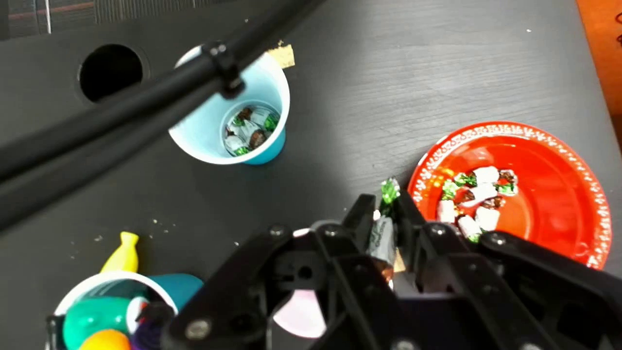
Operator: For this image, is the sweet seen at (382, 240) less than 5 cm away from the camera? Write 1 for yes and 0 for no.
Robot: 0
